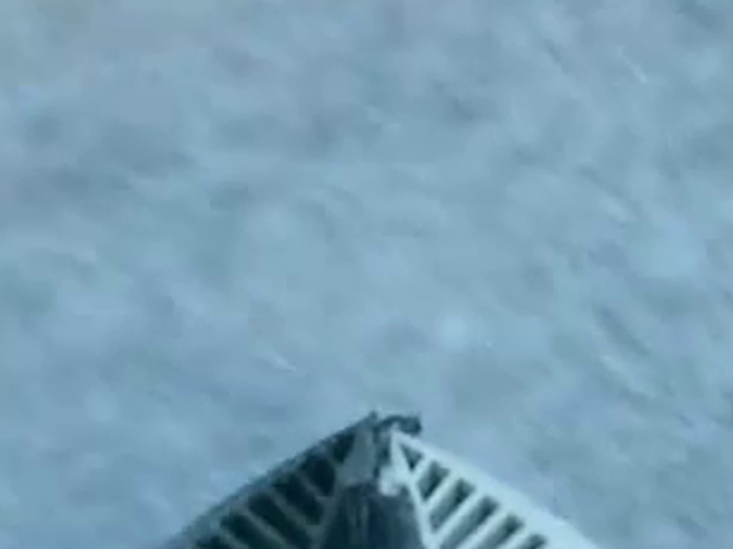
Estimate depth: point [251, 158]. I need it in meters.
Point [251, 158] sits about 0.233 m away.
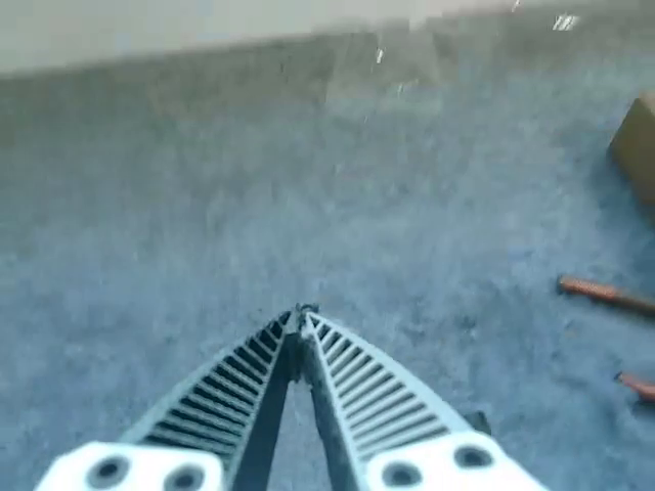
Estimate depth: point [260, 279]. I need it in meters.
Point [260, 279] sits about 0.295 m away.
